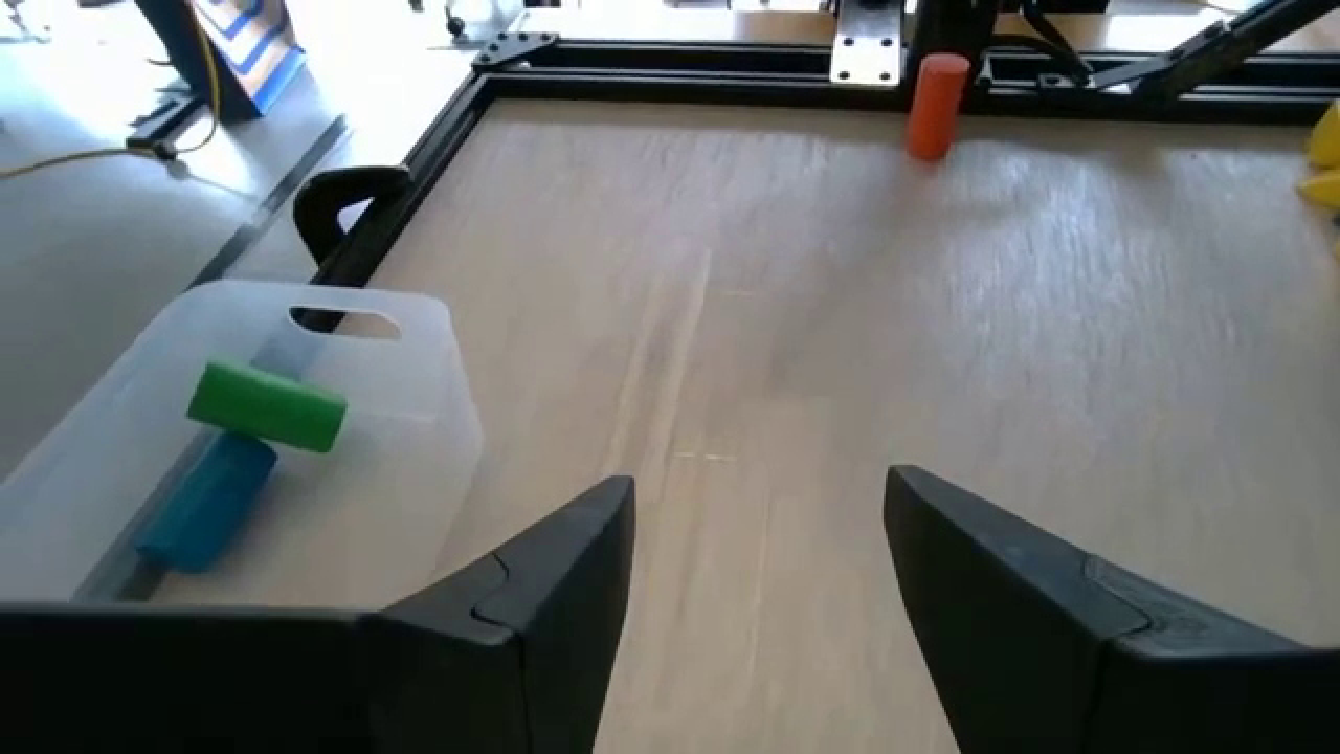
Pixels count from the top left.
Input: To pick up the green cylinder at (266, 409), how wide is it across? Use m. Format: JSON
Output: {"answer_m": 0.029}
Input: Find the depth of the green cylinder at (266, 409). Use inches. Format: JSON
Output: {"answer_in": 12.3}
